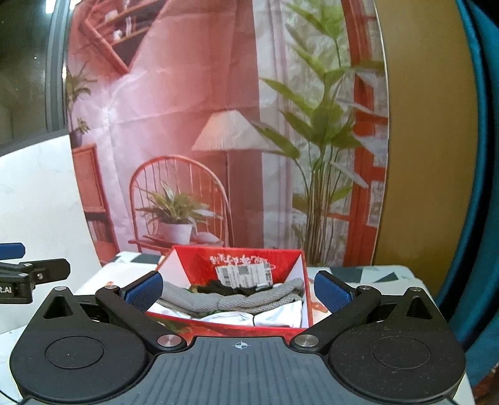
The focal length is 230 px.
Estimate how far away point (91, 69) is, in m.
0.663
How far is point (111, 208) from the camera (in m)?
0.889
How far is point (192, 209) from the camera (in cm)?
80.6
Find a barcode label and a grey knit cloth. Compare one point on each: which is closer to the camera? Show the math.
Barcode label: pixel (243, 274), depth ≈ 53.6 cm
Grey knit cloth: pixel (231, 301), depth ≈ 38.1 cm
Comparison: 38.1 < 53.6
Answer: grey knit cloth
